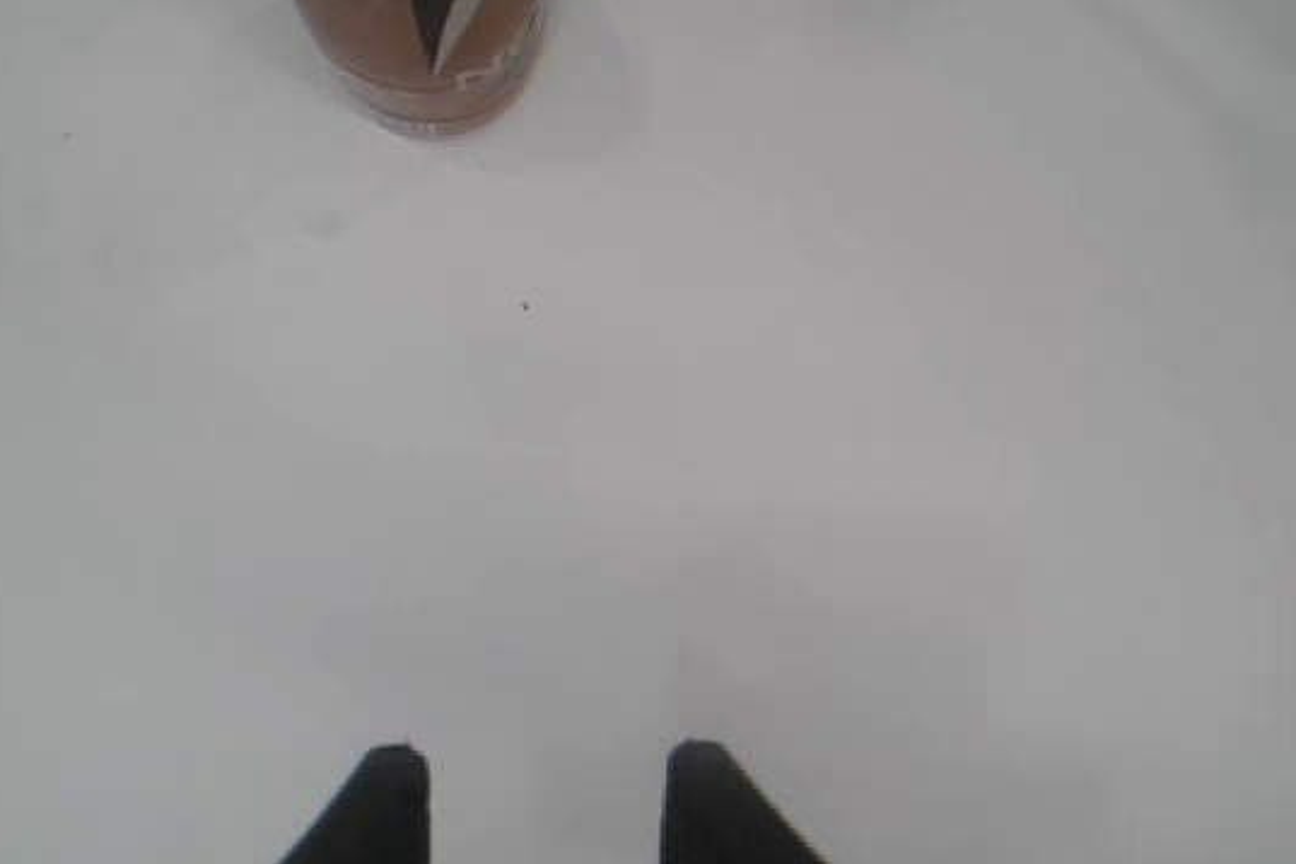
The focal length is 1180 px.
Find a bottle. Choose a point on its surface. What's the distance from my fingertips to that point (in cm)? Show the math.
Where the fingertips would meet: pixel (550, 830), depth ≈ 12.0 cm
Bottle: pixel (435, 51), depth ≈ 25.2 cm
Ahead = object depth - fingertip depth = 25.2 - 12.0 = 13.2 cm
Right of the fingertips ≈ -2.2 cm
Down from the fingertips ≈ -13.0 cm
Total distance = sqrt(ahead^2 + right^2 + down^2) = sqrt(13.2^2 + (-2.2)^2 + (-13.0)^2) = 18.7 cm
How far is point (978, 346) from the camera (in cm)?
34.2
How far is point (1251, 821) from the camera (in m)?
0.361
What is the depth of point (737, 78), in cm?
33.3
